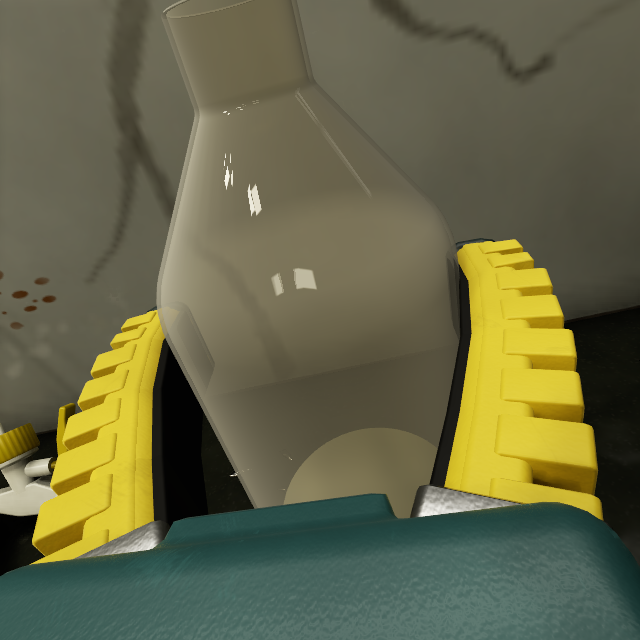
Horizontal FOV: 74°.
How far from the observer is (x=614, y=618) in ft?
0.118

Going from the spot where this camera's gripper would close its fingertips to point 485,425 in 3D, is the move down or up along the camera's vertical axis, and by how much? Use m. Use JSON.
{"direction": "down", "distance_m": 0.019}

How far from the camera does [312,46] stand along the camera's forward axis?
0.879 ft

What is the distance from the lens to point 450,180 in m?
0.314

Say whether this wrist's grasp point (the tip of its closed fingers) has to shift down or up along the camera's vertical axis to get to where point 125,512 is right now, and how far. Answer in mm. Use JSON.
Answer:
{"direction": "down", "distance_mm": 34}

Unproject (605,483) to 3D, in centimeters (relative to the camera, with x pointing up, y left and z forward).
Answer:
(-9.7, -17.0, 25.4)

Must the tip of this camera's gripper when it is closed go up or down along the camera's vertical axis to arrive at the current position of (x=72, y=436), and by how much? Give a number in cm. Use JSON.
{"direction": "down", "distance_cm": 2.7}

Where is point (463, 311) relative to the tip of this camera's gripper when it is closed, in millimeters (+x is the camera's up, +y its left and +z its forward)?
(0, -34, -40)

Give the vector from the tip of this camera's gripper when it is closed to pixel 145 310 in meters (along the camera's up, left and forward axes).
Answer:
(0.006, 0.148, 0.221)

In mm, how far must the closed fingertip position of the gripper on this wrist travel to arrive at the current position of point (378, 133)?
205

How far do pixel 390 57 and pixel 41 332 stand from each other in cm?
35.0

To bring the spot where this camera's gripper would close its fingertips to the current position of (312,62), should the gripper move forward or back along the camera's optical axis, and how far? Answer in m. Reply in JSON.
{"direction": "forward", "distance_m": 0.132}

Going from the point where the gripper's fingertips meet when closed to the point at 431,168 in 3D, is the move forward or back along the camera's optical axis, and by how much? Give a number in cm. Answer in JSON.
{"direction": "forward", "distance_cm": 16.9}

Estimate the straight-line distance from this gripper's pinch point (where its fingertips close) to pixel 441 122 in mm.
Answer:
220

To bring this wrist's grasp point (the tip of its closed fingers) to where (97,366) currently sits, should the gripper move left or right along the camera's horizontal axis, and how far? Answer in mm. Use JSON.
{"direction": "left", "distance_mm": 60}

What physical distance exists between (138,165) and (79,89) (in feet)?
0.179

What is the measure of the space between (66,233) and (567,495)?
0.361m

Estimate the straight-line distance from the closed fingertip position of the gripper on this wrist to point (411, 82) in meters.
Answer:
0.216

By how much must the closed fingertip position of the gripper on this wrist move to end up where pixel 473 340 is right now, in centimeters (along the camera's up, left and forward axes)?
(-0.6, -3.2, -5.0)

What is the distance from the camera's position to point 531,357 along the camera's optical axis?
0.263ft
